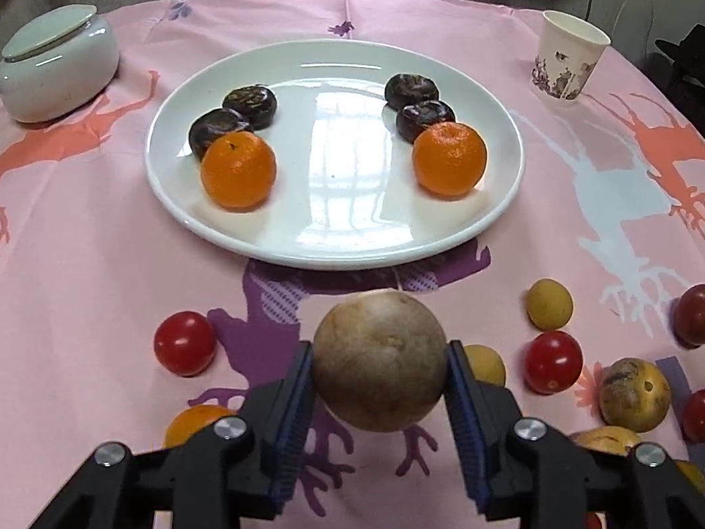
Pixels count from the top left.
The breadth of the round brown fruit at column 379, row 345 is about 36 millimetres.
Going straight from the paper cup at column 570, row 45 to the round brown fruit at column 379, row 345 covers 348 millimetres.
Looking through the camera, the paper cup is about 318 millimetres away.
